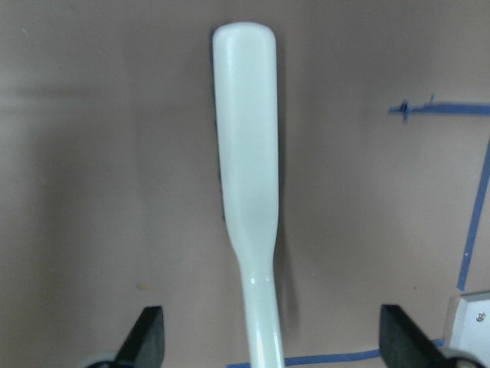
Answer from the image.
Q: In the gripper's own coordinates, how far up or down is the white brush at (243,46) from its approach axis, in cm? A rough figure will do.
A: 13 up
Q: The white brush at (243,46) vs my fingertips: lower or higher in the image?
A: higher
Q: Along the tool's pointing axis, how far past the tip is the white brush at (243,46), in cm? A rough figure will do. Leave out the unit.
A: 6
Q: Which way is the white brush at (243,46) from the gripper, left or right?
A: left
